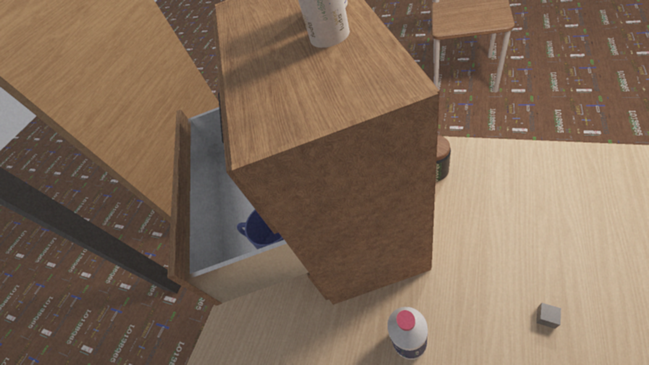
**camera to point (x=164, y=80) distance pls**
roughly 177.4 centimetres

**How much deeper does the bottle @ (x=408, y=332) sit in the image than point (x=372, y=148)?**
roughly 15.8 centimetres

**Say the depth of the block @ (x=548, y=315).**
roughly 61.2 centimetres

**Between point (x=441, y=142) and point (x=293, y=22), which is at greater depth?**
point (x=441, y=142)

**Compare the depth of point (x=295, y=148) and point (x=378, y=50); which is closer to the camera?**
point (x=295, y=148)

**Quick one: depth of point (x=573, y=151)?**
roughly 83.0 centimetres

